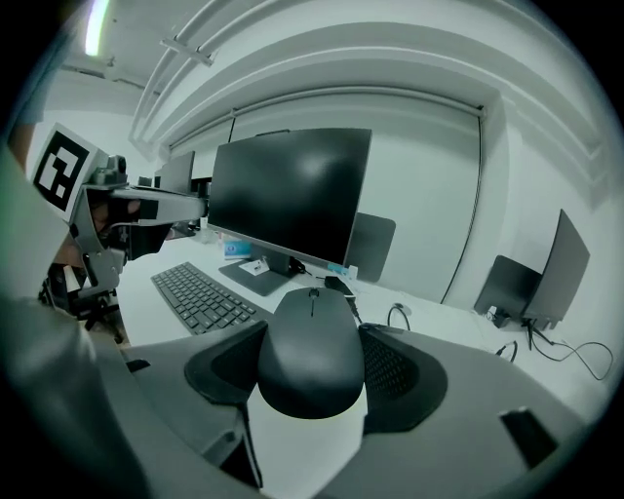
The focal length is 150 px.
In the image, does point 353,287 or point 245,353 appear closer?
point 245,353

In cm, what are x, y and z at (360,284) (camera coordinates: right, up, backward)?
(17.8, -12.3, -52.7)

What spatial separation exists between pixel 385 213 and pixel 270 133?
61.6 centimetres

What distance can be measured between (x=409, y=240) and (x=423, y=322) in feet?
1.480

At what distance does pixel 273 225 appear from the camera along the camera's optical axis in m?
0.371

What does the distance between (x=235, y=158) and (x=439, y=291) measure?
1.093 metres

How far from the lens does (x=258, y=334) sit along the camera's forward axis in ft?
0.288

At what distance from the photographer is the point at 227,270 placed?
43.9 cm

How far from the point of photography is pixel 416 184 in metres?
0.598

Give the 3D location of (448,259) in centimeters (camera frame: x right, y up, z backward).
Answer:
(69.2, -4.4, -59.6)

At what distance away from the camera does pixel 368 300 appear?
42.7 cm

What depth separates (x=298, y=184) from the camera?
0.327 meters

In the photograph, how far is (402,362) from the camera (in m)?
0.056

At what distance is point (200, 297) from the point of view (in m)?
0.276

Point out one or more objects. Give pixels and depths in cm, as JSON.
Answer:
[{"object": "black mouse", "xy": [312, 352], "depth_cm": 7.7}]

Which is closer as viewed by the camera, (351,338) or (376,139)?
(351,338)

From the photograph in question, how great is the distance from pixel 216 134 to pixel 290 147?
1.404m
